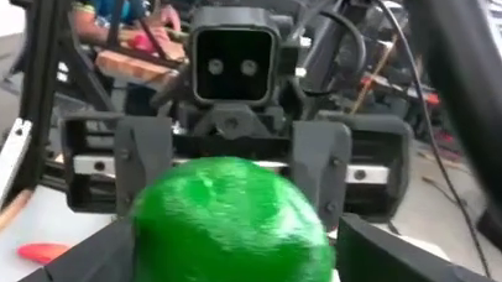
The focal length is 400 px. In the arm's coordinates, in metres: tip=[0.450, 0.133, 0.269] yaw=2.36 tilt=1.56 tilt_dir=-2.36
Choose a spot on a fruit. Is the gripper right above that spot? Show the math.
Fruit: pixel (235, 257)
Where the gripper would land: (245, 236)
Offset right in the picture ~ -0.004 m
Offset up in the picture ~ -0.011 m
Picture right, in the arm's axes = (cos(yaw), sin(yaw)) = (cos(2.36), sin(2.36)) = (-0.710, 0.704)
Picture up, in the arm's axes = (-sin(yaw), cos(yaw)) = (-0.704, -0.710)
Move = offset right * picture right + offset up * picture up = -0.004 * (-0.710, 0.704) + (-0.011) * (-0.704, -0.710) = (0.011, 0.005) m
Goal = tip + move = (0.450, 0.133) + (0.011, 0.005) = (0.461, 0.138) m
Length of the move = sqrt(0.011**2 + 0.005**2) = 0.012 m
Lined up (within 0.02 m)? 0.012 < 0.02, so yes
